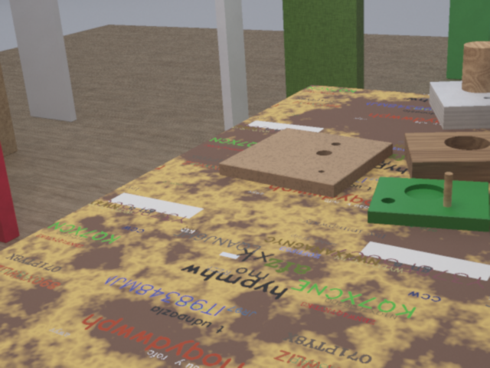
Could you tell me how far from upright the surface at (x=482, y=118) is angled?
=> 0°
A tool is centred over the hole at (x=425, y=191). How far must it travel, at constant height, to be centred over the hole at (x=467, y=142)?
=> 80 mm
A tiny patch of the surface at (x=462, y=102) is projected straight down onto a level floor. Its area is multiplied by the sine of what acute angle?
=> 89°
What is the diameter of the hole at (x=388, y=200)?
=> 9 mm
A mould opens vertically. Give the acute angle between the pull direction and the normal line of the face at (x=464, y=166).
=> 90°
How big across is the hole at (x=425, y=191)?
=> 26 mm
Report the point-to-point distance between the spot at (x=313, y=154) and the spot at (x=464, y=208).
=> 134 mm
